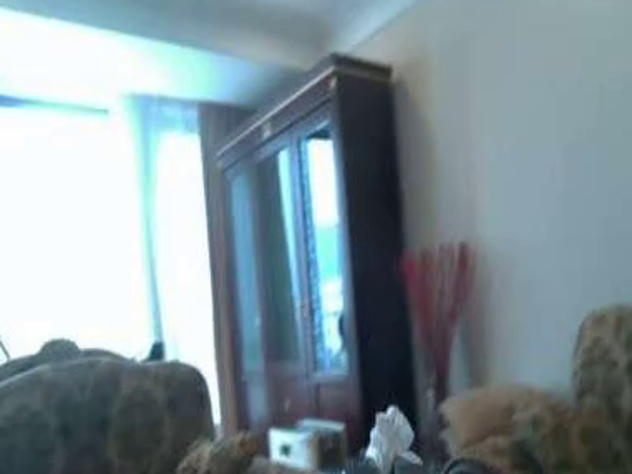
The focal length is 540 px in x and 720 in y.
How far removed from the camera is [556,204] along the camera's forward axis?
2.323 metres

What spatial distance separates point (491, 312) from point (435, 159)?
0.707 m

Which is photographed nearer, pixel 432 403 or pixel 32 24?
pixel 432 403

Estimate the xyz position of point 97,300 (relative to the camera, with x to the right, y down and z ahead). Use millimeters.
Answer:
(-1543, 345, 3883)

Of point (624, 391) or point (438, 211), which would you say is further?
point (438, 211)

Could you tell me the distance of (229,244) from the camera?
4.157 m

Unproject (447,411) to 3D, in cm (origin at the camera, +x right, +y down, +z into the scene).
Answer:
(56.0, 56.0, 223.8)

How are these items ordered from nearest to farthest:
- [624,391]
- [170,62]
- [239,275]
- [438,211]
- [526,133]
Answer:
[624,391]
[526,133]
[438,211]
[170,62]
[239,275]

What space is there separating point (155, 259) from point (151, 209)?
0.896ft

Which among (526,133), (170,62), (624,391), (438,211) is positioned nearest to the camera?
(624,391)

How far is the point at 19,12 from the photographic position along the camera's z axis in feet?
9.467

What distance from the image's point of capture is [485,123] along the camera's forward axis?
8.691ft

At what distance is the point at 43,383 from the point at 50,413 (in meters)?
0.084

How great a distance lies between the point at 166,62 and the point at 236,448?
7.676ft

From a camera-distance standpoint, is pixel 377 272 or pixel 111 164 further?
pixel 111 164

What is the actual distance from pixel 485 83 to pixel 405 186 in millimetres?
656

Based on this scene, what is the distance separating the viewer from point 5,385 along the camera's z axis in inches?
69.26

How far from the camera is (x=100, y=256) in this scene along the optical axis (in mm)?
3930

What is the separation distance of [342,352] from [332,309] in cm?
19.3

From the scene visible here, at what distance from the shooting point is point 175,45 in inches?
129.59

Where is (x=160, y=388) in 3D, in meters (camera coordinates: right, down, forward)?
(-0.581, 0.426, 2.016)

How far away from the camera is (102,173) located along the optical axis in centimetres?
399.8

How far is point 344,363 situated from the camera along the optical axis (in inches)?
116.53
